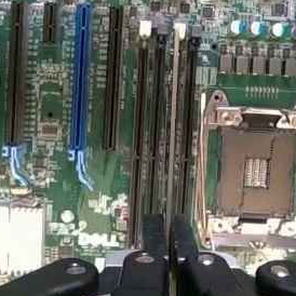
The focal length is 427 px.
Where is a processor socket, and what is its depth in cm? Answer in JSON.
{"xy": [259, 167], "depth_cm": 27.4}
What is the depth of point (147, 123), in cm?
27.0
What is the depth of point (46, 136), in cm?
27.2
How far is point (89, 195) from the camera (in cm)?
27.4
